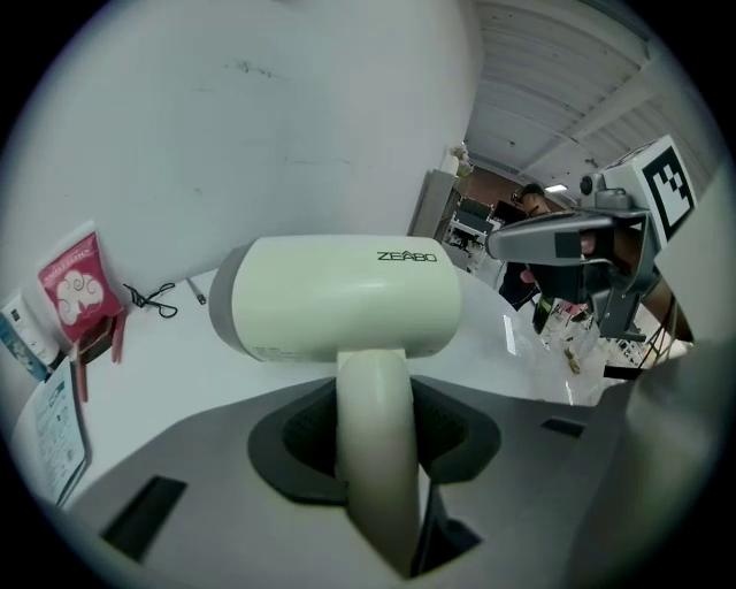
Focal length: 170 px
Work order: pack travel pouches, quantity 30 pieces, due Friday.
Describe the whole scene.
Seen through a round fisheye view, a gripper grasps an off-white appliance by its handle above a white table against a pale wall. A pink packet and other small items sit on the left. On the right, another gripper with a square black-and-white marker is visible in front of a cluttered room.
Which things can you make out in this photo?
A pale hair dryer, gripper jaws, a pink packet, a white tube, a black hair tie or cord, a printed card, a white table and a second gripper with a black-and-white marker.
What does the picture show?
A gripper holds a pale hair dryer by its handle over a white table with a few small items on it.
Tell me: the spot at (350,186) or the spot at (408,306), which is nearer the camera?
The spot at (408,306)
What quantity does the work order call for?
30 pieces
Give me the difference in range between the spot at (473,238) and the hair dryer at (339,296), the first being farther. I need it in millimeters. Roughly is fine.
3188 mm
